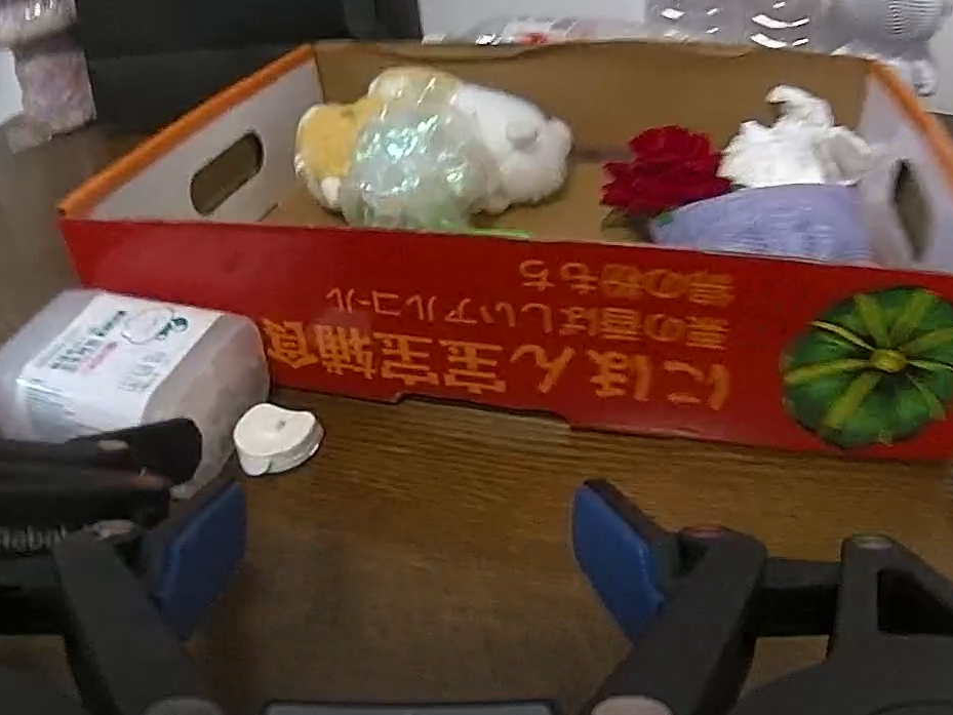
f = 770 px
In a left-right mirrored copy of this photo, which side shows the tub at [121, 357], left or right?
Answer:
right
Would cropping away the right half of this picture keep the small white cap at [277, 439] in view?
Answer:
yes
